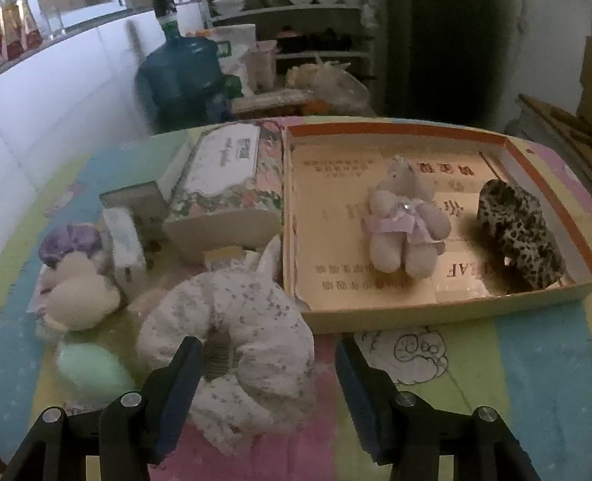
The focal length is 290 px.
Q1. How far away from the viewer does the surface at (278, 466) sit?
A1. The depth is 12.5 centimeters.

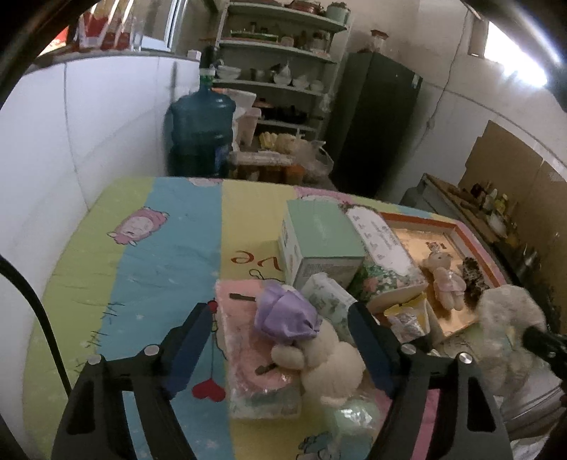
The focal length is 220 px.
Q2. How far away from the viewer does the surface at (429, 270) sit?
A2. The depth is 28.7 centimeters.

